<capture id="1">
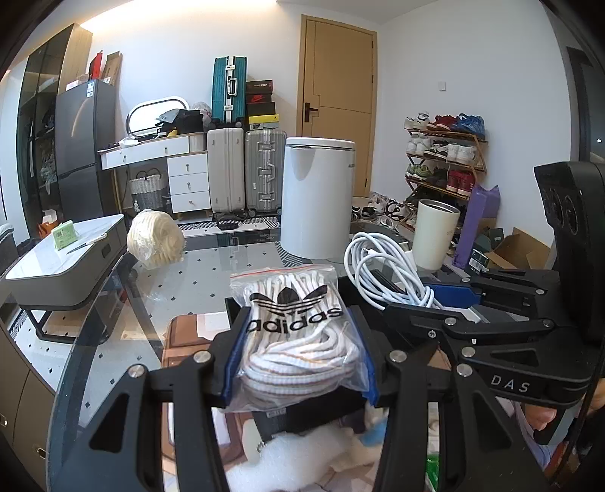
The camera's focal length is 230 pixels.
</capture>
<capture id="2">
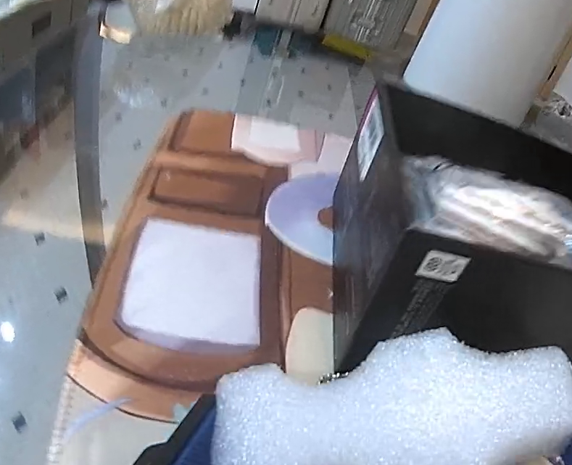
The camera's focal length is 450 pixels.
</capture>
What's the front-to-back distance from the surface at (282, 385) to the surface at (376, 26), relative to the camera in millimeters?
Around 1659 mm, I think.
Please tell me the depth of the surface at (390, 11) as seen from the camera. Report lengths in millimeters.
1704 mm, roughly.
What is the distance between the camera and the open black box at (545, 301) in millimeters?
Somewhere near 128 mm.
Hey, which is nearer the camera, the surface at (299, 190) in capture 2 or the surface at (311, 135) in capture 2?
The surface at (299, 190) in capture 2 is closer to the camera.
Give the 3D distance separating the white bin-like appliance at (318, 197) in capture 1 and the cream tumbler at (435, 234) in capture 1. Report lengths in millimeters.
About 224 mm.
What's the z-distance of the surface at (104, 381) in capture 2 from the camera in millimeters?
The depth is 142 mm.
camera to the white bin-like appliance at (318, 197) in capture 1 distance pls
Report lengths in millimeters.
Somewhere near 400 mm.
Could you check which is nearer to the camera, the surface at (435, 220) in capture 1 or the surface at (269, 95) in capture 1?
The surface at (435, 220) in capture 1 is closest.
